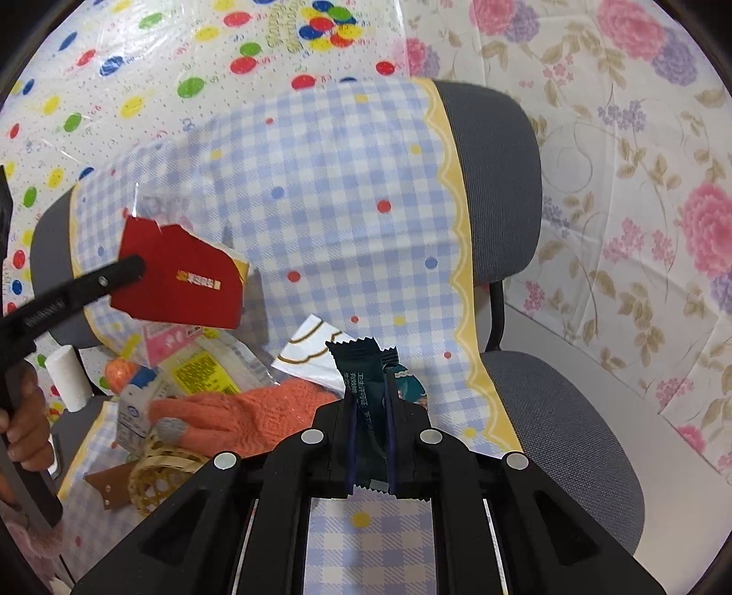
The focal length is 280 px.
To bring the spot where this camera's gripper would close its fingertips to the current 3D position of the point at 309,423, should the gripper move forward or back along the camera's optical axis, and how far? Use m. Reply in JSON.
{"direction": "forward", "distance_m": 0.116}

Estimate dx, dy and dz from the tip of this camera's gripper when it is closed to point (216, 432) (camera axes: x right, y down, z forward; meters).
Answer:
(-0.110, 0.050, 0.038)

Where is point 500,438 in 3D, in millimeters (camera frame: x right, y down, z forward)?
(128, 123, 233)

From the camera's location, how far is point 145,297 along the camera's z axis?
0.160 metres

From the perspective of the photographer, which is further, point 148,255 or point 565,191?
point 565,191

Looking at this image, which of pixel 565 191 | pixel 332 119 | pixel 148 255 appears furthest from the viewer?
pixel 565 191

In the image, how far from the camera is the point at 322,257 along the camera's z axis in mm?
312

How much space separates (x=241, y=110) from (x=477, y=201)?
0.310m

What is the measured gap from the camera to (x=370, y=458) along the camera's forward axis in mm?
106

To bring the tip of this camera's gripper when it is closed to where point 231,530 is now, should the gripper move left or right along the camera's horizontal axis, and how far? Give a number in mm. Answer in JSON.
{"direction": "left", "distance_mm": 36}

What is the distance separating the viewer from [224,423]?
0.180m

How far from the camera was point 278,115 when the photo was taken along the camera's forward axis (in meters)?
0.261

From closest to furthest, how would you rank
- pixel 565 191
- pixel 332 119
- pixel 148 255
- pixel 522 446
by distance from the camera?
pixel 148 255 → pixel 522 446 → pixel 332 119 → pixel 565 191

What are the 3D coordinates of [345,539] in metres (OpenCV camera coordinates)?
(-0.019, 0.179, 0.168)

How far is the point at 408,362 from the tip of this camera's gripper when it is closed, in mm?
226

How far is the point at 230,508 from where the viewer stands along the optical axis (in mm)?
52

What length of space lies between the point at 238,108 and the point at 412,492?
39.9 cm

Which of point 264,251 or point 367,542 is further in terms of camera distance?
point 264,251

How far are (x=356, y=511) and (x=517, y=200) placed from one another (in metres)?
0.369

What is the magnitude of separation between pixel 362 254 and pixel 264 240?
0.113 metres

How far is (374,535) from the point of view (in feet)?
0.562

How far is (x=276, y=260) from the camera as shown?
30.9 centimetres

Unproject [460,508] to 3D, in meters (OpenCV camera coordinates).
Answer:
(0.021, 0.045, 0.051)

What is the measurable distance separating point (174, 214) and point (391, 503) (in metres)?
0.384

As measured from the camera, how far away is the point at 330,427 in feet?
0.284

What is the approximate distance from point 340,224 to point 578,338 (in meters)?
0.415

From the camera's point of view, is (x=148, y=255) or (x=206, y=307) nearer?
(x=148, y=255)
